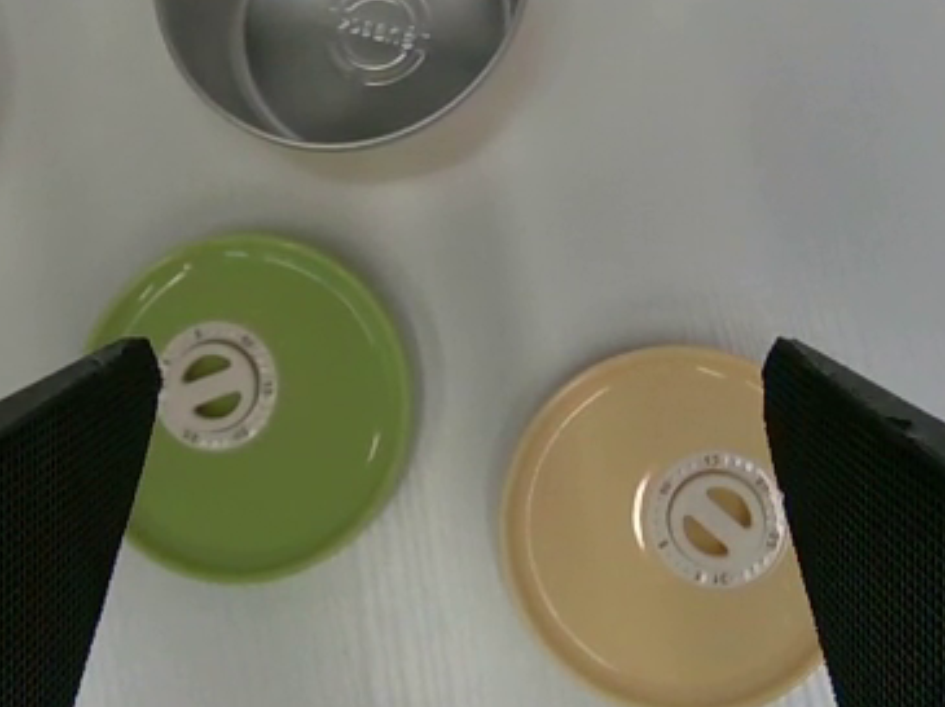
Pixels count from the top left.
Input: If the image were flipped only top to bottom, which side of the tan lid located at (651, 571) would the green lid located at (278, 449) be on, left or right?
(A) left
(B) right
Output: A
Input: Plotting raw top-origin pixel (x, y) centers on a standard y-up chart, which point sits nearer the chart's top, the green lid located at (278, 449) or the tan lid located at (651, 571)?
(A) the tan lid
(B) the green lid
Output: A
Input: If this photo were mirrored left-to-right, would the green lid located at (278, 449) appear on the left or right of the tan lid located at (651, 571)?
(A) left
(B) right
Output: B
